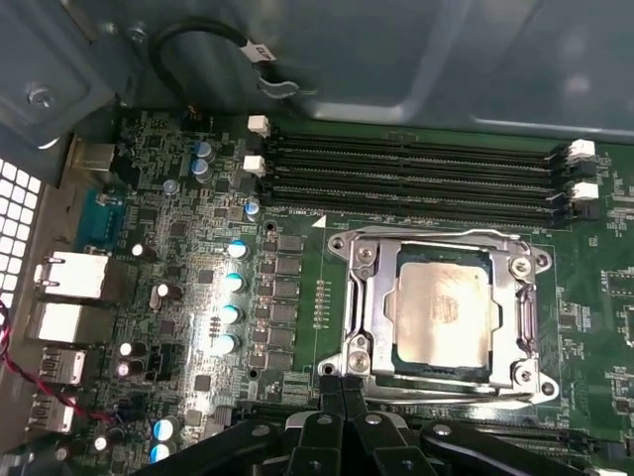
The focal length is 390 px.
What is the direct line distance between the green motherboard at (298, 298) and the pale tan-silver square cpu at (443, 310)? Report lengths in centimeters.
Answer: 6.3
Give the depth of the thin grey-metal cpu cover at (367, 298) relative to the camera. Report lengths in centimeters.
Answer: 17.1
does the camera sit more than 20 cm from the surface at (483, 419)
Answer: no
What is the depth value of the green motherboard at (298, 298)? Report lengths in centimeters.
Answer: 17.6
